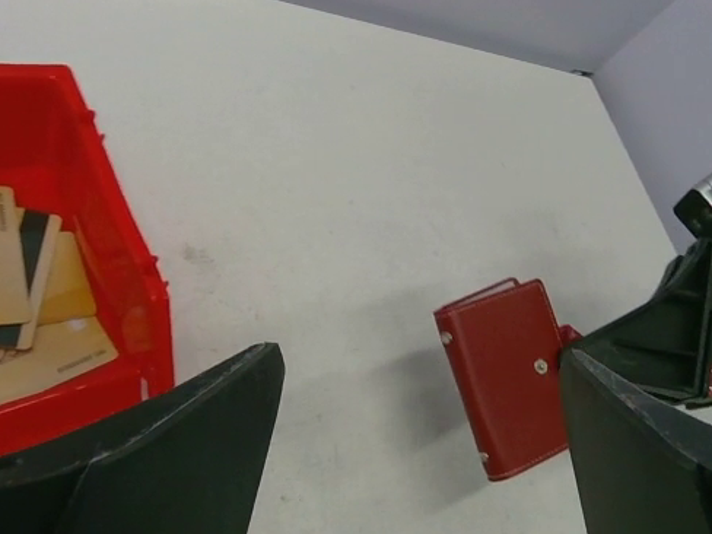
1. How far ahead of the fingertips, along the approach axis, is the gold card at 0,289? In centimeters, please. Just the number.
10.7
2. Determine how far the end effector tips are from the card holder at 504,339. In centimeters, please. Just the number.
19.4
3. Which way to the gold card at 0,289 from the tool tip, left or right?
left
